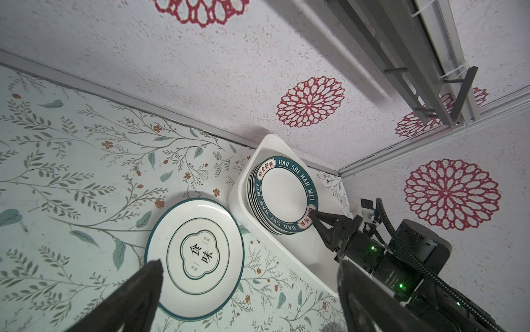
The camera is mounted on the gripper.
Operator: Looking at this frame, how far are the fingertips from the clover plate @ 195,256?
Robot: 11 in.
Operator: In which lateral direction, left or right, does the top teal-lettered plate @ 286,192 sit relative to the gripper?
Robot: Looks like right.
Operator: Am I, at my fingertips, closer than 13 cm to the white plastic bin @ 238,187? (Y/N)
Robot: N
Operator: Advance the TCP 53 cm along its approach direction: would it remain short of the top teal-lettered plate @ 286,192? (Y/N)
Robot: N
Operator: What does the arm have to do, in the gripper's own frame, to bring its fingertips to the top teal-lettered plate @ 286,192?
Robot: The gripper should go 3 in to the right, 7 in down and 13 in forward.
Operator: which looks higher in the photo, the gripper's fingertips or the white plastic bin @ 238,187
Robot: In the photo, the white plastic bin @ 238,187 appears higher than the gripper's fingertips.
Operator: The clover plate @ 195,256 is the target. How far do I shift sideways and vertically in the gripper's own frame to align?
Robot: The in-plane displacement from the gripper axis to the clover plate @ 195,256 amounts to 4 in to the left and 8 in down.
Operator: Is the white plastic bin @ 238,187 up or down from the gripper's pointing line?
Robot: In the end effector's frame, the vertical direction toward the white plastic bin @ 238,187 is down.
